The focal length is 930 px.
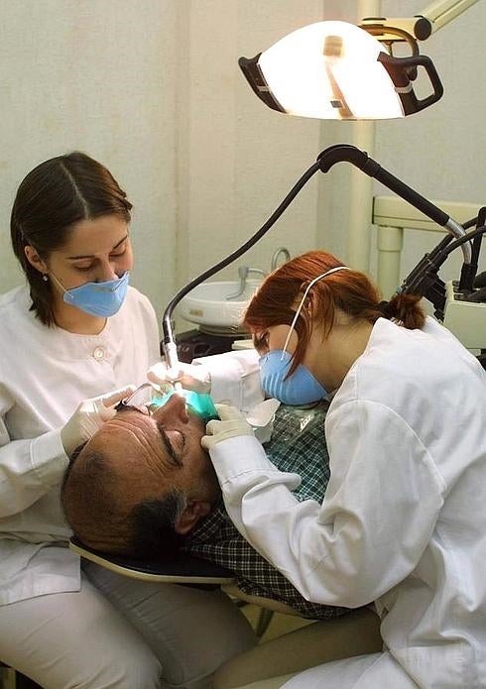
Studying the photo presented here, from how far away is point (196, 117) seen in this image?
9.65ft

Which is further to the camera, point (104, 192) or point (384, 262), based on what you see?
point (384, 262)

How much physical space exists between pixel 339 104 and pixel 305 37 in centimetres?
14

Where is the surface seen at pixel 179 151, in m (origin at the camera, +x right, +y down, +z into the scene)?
(-0.20, -0.62, 2.96)

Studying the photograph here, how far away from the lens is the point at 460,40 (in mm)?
2926

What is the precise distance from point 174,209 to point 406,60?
150 cm

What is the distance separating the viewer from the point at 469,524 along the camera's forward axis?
1.37 meters

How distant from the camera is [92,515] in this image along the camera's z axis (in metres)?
1.47

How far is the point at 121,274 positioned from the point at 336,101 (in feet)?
1.75

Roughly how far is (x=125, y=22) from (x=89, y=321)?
3.92 feet

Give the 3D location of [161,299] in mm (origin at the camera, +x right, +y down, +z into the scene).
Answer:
(-267, -145, 3014)

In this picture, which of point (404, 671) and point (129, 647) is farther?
point (129, 647)

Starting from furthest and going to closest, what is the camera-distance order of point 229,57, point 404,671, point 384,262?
point 229,57, point 384,262, point 404,671

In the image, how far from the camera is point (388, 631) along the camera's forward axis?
142 cm

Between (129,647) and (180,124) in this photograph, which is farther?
(180,124)

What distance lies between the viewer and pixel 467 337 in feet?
5.92

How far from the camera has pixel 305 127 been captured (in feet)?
9.86

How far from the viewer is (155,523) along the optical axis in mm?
1480

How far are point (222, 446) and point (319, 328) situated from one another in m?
0.29

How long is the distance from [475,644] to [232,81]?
2.07 m

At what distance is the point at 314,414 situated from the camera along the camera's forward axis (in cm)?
168

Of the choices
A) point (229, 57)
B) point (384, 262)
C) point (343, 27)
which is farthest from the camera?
point (229, 57)

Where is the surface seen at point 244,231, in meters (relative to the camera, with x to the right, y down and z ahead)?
(0.00, -0.37, 3.06)
